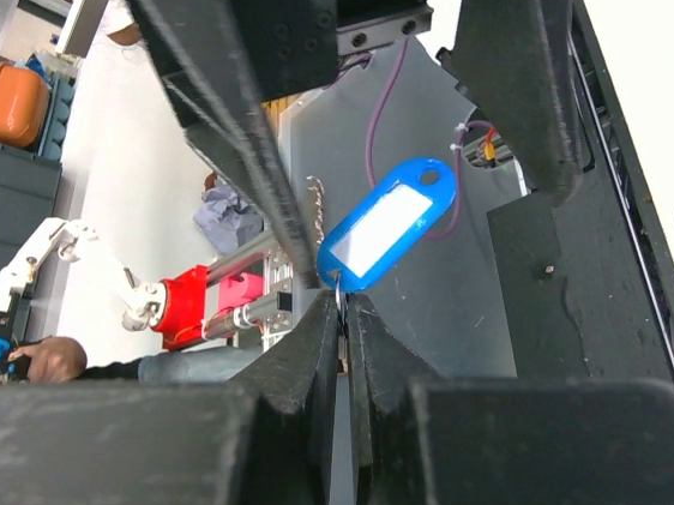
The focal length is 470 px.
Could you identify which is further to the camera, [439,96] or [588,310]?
[439,96]

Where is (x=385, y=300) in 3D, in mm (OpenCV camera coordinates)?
(64, 63, 622)

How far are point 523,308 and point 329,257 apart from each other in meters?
0.393

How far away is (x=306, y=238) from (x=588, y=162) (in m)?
0.424

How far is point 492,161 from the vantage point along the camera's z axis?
0.536 metres

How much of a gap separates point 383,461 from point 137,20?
0.427 feet

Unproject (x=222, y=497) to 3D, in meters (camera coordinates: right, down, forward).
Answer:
(-0.008, 0.016, 0.032)

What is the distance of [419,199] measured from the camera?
0.132 metres

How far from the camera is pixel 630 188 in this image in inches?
16.64

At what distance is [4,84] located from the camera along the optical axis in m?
2.128

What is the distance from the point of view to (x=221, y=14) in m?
0.110

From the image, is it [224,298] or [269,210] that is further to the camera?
[224,298]

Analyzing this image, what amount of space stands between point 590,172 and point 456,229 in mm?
161

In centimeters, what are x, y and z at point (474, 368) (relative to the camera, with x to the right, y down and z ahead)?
(14.8, 12.5, 50.4)

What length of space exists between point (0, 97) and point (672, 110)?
8.319 ft

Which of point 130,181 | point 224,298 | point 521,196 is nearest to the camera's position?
point 521,196

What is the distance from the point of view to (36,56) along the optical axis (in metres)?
2.465

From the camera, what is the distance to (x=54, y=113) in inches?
91.47

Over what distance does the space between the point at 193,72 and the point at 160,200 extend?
2.630 metres

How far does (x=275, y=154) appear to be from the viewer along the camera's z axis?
11.7 centimetres

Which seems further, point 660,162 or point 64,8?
point 64,8

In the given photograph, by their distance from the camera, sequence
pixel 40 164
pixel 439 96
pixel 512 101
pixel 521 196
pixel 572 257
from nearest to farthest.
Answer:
pixel 512 101
pixel 572 257
pixel 521 196
pixel 439 96
pixel 40 164

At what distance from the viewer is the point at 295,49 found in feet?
0.521
